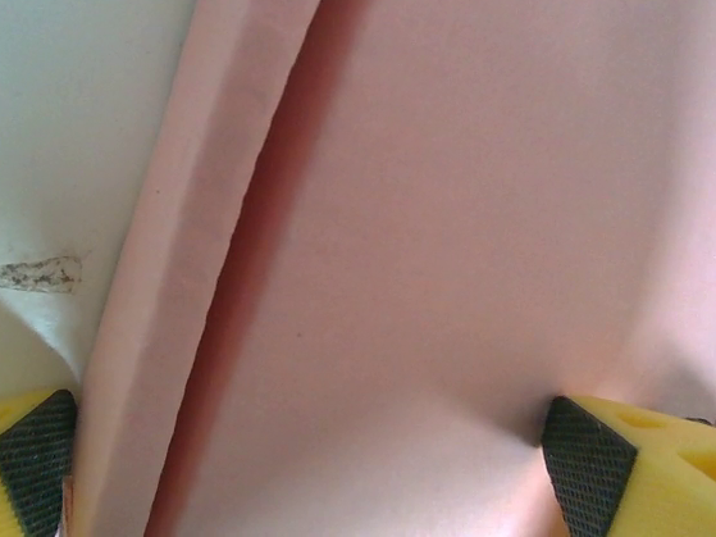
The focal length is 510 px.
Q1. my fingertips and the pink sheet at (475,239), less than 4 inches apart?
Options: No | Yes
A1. Yes

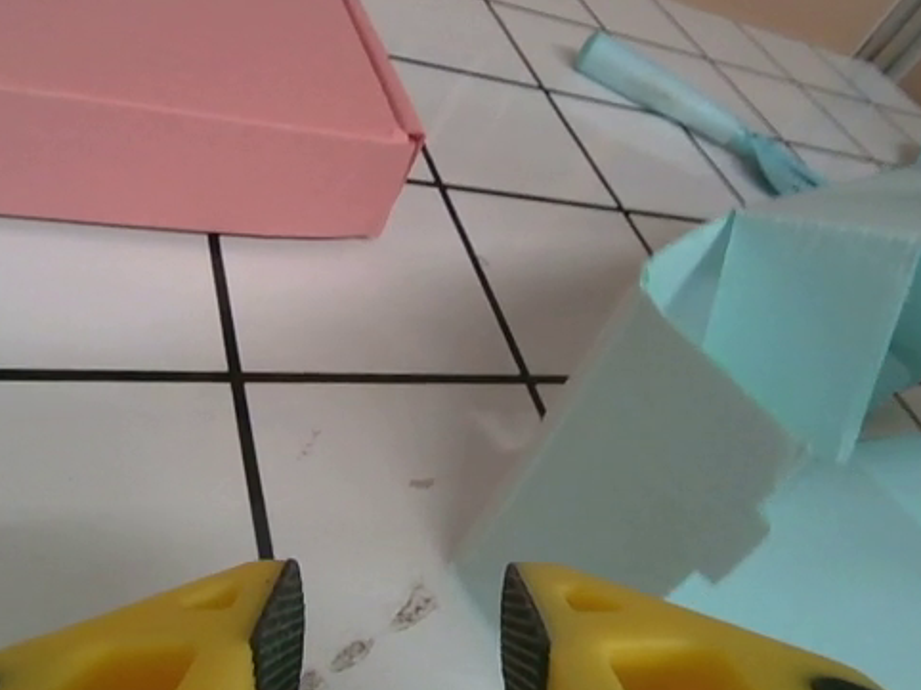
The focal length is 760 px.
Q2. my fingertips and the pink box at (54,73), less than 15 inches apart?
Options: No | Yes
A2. Yes

